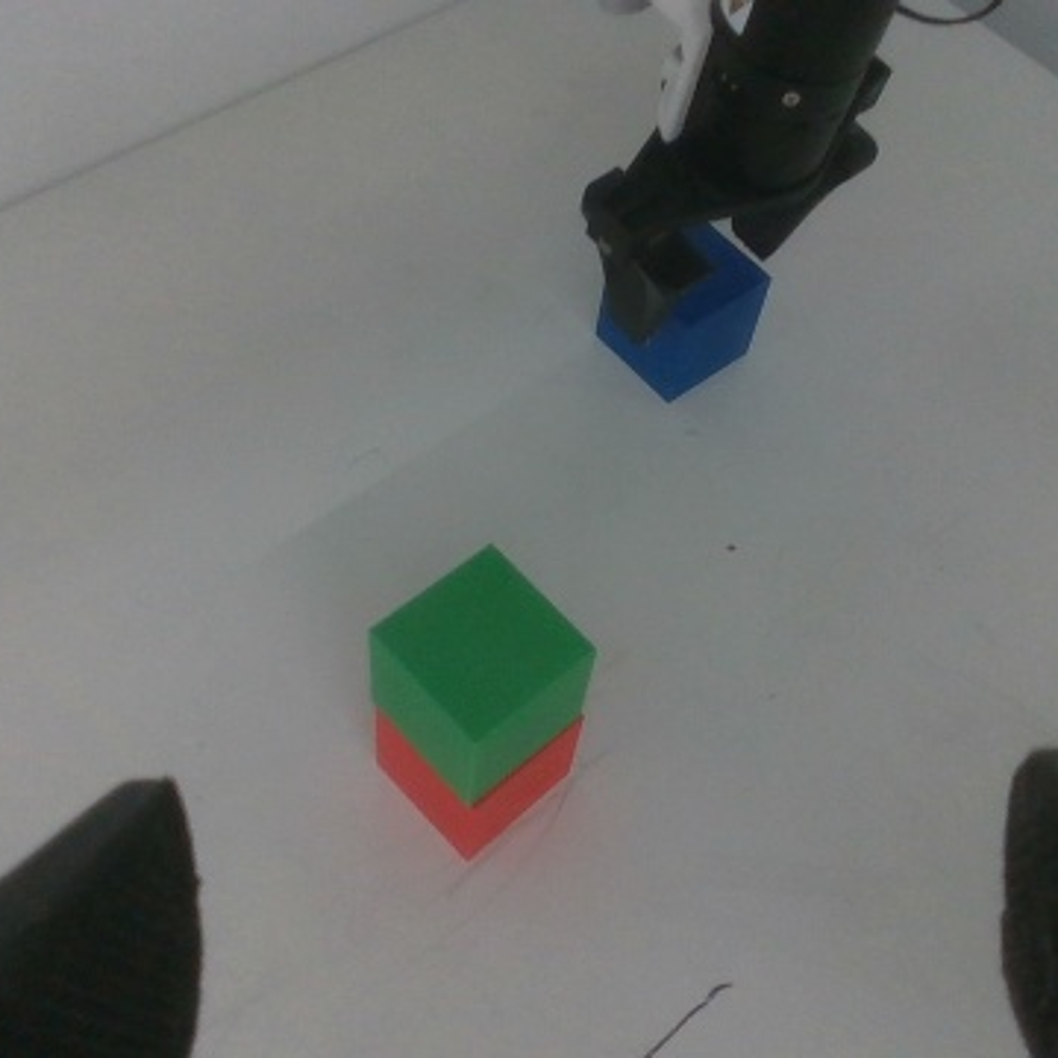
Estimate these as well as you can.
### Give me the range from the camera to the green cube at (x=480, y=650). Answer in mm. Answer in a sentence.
From the lens, the green cube at (x=480, y=650) is about 401 mm away.

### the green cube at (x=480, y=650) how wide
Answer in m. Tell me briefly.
The green cube at (x=480, y=650) has a width of 0.064 m.

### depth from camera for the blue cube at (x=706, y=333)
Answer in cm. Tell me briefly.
The blue cube at (x=706, y=333) sits 57.9 cm from the camera.

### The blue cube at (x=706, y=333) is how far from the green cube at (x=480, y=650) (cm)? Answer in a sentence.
A straight line from the green cube at (x=480, y=650) to the blue cube at (x=706, y=333) would be 23.3 cm long.

